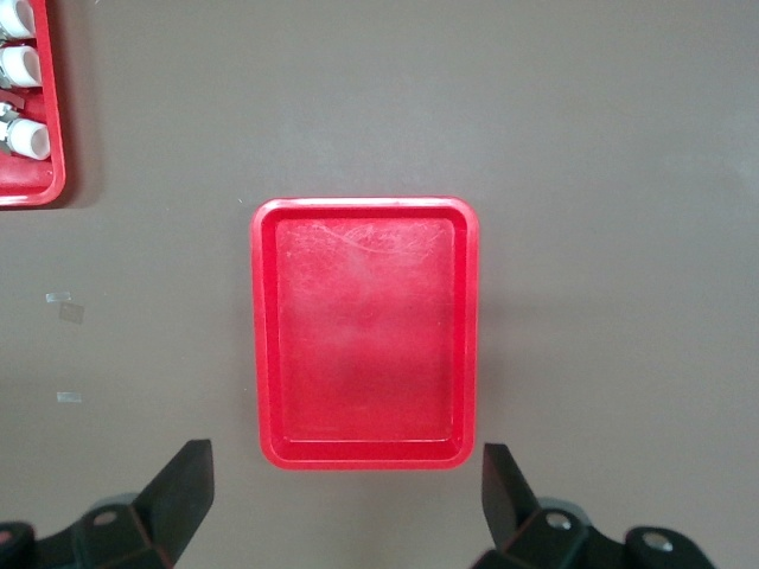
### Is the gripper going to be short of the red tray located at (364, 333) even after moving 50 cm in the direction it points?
No.

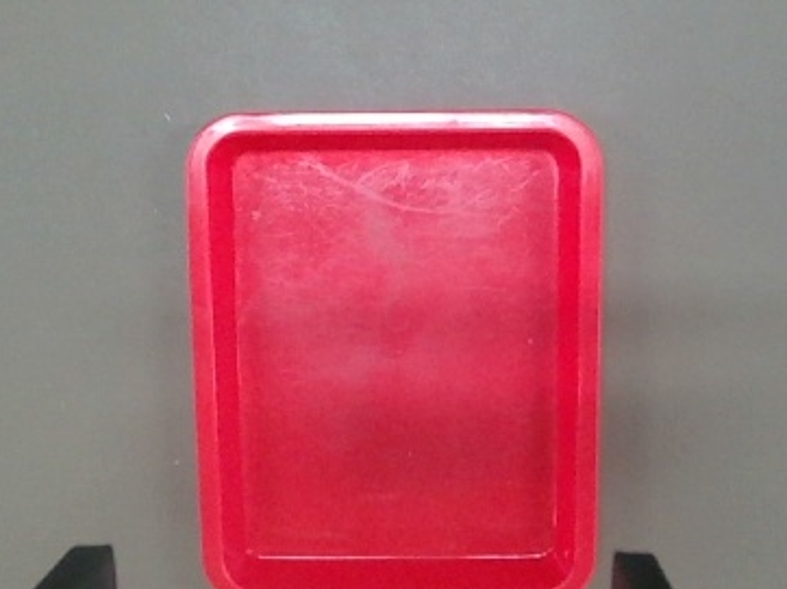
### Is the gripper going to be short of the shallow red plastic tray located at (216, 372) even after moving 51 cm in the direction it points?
No.

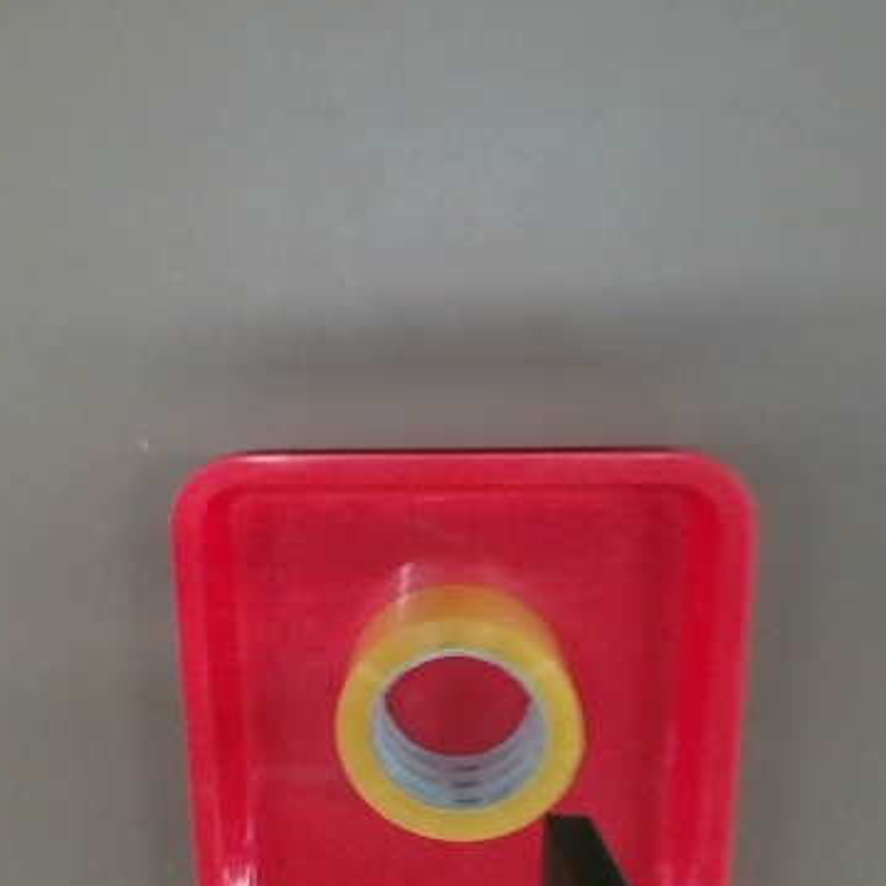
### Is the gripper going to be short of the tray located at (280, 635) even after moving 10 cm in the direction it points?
Yes.

